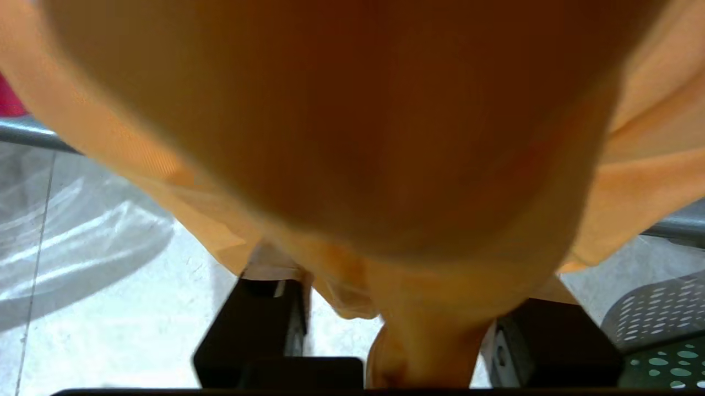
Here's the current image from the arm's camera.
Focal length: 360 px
Q: Tell me the distance from the viewpoint to pixel (40,225). [centimeters] Just the number.
A: 45.2
Q: i need the depth for pixel (42,294)
[centimeters] Just the number.
A: 45.5
Q: Can you measure pixel (42,294) to pixel (40,225) (centimeters)? Just the number.
A: 8.9
Q: Depth reading at pixel (175,296) (centimeters)? Just the number.
A: 45.8
Q: What depth does the camera see pixel (71,346) at (centimeters)? Just the number.
A: 45.8
Q: what is distance of pixel (655,372) to the camera
[centimeters] Just the number.
A: 42.4
